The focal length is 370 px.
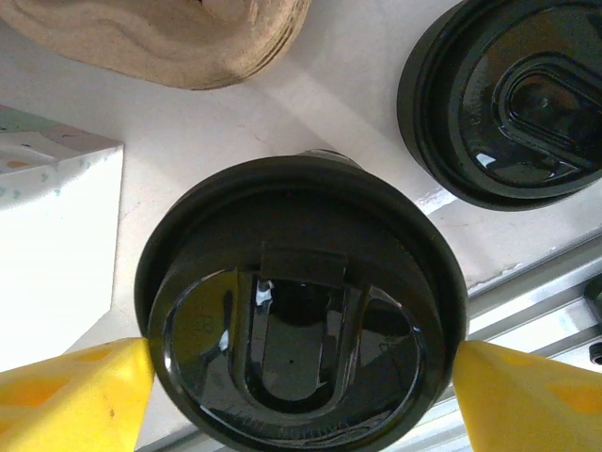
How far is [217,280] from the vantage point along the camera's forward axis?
0.080 m

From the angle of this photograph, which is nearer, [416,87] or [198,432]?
[416,87]

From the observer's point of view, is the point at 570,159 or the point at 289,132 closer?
the point at 570,159

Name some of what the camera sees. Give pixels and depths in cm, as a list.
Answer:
- loose black plastic lid (508, 104): 13.3 cm
- brown moulded-pulp tray (169, 38): 11.2 cm
- takeout coffee (301, 311): 7.9 cm

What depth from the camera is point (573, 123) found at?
0.436ft

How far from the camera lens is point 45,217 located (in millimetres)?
155

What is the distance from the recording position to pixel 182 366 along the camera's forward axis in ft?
0.298

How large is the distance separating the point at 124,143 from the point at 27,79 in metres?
0.059

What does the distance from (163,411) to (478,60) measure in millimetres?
289

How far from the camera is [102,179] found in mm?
189

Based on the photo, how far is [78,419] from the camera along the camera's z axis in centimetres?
6.5

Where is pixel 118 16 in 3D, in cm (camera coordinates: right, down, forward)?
(-5.4, -6.3, 11.0)

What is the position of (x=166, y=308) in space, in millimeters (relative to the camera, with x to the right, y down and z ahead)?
(-30, 19, 84)

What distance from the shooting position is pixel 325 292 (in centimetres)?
7.7

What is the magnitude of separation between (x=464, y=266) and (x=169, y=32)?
7.08 inches

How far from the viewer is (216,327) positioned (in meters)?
0.085

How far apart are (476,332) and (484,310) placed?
0.053 feet

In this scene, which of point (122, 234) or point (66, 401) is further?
point (122, 234)
